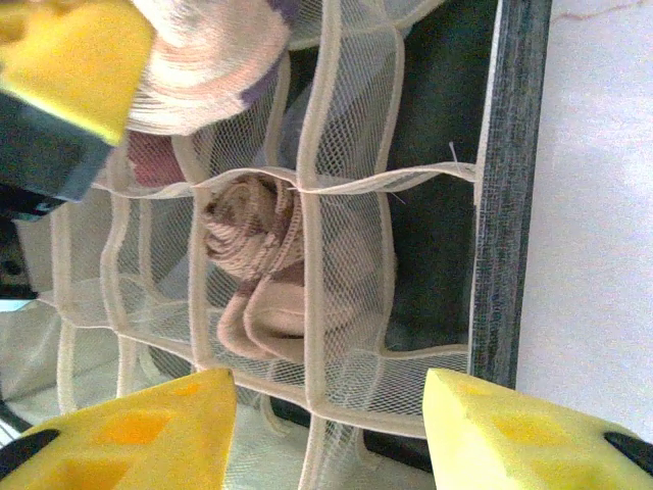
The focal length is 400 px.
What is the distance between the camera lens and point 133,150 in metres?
0.209

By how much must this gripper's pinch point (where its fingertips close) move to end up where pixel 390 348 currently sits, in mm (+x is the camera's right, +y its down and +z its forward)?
(35, 24, 131)

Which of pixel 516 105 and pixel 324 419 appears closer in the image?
pixel 516 105

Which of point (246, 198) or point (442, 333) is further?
point (442, 333)

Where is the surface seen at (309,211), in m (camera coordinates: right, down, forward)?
(-0.005, -0.012, 0.146)

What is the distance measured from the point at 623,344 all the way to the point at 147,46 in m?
0.211

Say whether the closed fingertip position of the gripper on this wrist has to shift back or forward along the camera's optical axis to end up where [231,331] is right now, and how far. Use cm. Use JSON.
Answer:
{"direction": "forward", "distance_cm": 7.5}

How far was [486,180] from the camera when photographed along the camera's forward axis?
0.097 m

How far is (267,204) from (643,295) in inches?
6.24

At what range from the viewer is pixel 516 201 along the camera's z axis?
9.9cm

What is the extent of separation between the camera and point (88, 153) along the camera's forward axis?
0.116 metres

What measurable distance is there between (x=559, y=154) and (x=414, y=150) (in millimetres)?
64

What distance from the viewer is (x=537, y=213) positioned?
179mm

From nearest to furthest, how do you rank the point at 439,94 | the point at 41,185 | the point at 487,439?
the point at 487,439 → the point at 41,185 → the point at 439,94

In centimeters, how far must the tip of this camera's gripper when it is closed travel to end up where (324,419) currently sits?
8.0

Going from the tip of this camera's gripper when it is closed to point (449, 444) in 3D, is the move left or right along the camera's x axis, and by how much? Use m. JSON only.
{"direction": "right", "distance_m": 0.022}

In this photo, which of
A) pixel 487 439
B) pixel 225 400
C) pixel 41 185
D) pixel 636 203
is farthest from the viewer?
pixel 636 203

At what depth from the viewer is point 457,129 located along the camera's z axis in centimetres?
19.0

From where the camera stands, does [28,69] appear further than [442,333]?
No

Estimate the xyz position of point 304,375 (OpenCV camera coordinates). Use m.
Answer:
(-0.008, 0.051, 0.158)

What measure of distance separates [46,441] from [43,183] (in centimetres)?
8.6

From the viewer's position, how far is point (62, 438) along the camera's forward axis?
62mm

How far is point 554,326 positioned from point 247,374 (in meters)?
0.140

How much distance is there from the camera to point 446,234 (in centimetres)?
20.0

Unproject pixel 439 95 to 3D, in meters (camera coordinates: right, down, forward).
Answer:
(0.055, -0.072, 0.192)

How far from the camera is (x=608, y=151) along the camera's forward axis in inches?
6.40

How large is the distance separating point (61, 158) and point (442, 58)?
16.4cm
